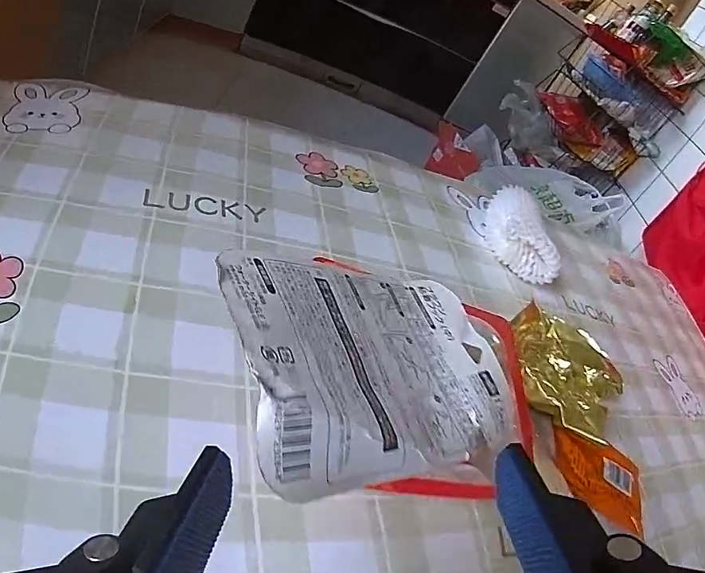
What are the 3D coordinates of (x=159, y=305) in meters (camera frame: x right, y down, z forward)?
(-0.111, 0.010, 0.267)

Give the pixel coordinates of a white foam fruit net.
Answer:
(519, 233)

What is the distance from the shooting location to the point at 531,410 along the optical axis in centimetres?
32.7

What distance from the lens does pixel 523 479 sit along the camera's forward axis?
0.09m

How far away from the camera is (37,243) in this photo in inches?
10.03

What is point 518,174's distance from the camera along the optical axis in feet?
4.54

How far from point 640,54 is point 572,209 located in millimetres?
566

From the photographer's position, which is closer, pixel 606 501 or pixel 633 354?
pixel 606 501

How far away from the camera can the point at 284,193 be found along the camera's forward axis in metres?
0.40

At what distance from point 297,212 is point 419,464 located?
241 millimetres

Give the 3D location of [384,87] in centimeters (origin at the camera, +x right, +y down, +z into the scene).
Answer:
(13.2, -83.9, 194.6)

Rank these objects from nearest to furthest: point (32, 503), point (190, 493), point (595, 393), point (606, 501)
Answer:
1. point (190, 493)
2. point (32, 503)
3. point (606, 501)
4. point (595, 393)

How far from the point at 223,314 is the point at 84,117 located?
0.769ft

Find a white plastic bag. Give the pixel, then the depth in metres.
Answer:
[575,201], 1.288 metres

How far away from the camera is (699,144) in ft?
3.91

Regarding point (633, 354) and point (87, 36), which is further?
point (87, 36)

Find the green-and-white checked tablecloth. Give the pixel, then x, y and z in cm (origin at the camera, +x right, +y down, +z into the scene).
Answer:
(46, 352), at (-15.7, 3.1, 21.4)

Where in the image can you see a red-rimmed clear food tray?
(364,384)

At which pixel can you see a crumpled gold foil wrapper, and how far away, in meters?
[567,372], 0.370 meters

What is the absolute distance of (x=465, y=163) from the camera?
145.7cm

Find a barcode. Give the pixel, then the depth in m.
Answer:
[618,477], 0.331 m

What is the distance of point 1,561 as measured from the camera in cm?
13.9

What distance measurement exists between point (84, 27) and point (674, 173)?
5.677ft
